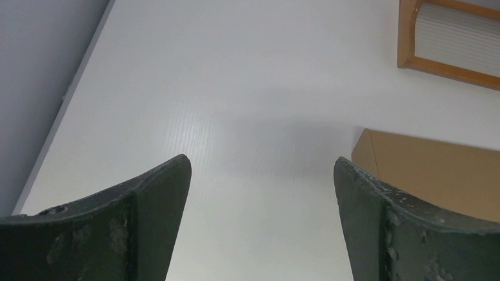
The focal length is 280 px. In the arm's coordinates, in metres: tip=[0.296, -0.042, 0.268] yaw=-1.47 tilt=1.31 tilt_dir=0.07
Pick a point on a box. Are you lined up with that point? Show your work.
Box: at (485, 183)
Spot straight below the gripper: (245, 215)
Error right in the picture ~ 0.317 m
Error up in the picture ~ 0.040 m
Picture right, in the arm's axes = (cos(yaw), sin(yaw)) = (cos(-1.47), sin(-1.47)) = (0.101, -0.995)
Picture up, in the arm's axes = (-sin(yaw), cos(yaw)) = (0.995, 0.101)
Move = error right * picture right + error up * picture up = 0.317 * (0.101, -0.995) + 0.040 * (0.995, 0.101) = (0.072, -0.311) m
Goal = tip + move = (0.296, -0.042) + (0.072, -0.311) = (0.368, -0.353) m
Length of the move = sqrt(0.072**2 + (-0.311)**2) = 0.319 m
Lined up (within 0.02 m)? 0.319 >= 0.02, so no
